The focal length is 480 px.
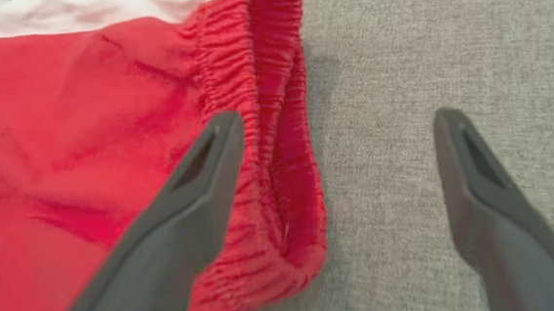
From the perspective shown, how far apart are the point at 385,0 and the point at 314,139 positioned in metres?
0.061

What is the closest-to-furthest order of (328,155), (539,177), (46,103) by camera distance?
1. (539,177)
2. (328,155)
3. (46,103)

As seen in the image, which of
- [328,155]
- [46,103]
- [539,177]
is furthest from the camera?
[46,103]

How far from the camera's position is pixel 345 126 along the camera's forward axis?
0.154 metres

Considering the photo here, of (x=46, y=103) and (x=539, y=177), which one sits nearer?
(x=539, y=177)

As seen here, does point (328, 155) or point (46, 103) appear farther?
point (46, 103)

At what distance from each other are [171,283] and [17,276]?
0.381 feet

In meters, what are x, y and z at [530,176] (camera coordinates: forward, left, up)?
(0.127, -0.068, -0.006)

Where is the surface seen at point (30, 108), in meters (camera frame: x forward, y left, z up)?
(0.190, 0.093, 0.018)

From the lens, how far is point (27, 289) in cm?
16.5

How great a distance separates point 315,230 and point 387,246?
0.066 ft

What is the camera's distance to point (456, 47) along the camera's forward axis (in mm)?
151

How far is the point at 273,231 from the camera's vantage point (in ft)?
0.439

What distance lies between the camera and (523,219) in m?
0.073

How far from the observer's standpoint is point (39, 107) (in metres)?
0.188

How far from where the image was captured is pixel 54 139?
18.0cm

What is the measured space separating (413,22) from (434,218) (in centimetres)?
7.0

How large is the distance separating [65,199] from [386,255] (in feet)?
0.354

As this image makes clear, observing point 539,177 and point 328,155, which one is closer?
point 539,177

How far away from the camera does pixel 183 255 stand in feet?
0.263

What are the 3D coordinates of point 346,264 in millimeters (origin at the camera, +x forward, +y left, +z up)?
(137, -19, -30)

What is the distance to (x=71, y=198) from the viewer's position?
6.69 inches

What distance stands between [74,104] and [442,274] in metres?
0.137
